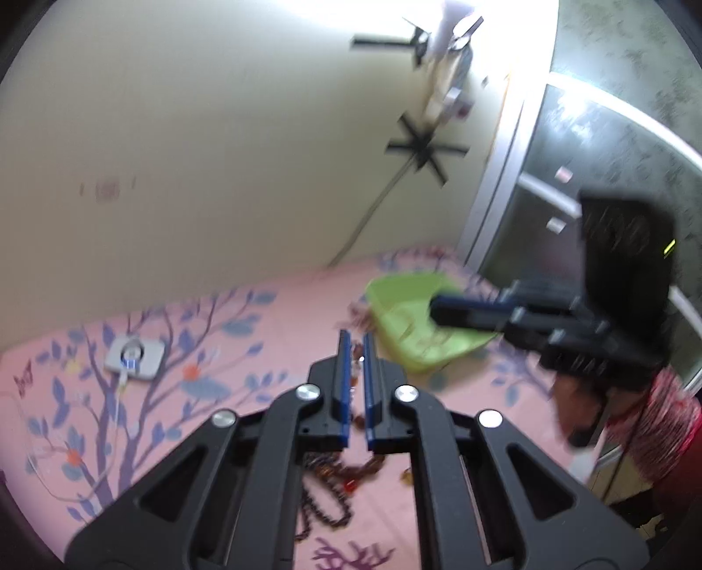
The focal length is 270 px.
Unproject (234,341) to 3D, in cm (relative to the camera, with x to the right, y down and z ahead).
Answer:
(-16.9, 8.9, 35.1)

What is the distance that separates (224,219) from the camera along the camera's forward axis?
340 millimetres

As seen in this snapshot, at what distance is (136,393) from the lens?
237mm

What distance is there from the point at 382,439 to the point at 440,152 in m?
0.537

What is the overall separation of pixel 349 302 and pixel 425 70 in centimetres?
42.8

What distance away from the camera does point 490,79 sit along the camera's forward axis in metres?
0.421

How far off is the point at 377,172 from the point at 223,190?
0.251 m

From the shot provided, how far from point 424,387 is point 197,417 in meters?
0.293

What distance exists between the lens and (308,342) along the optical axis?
0.377 m

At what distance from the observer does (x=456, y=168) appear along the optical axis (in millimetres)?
536

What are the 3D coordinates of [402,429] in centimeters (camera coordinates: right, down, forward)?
(1.4, 4.4, 6.8)

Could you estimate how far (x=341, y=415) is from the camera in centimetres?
7.3

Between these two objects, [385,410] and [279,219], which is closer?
[385,410]

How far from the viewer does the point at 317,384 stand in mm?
87

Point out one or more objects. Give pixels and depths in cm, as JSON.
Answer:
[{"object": "pink bed", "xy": [263, 315], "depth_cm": 40.2}]

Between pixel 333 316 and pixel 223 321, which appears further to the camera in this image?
pixel 333 316

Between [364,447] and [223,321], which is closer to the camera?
[364,447]

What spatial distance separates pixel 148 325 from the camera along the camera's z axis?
0.326 m
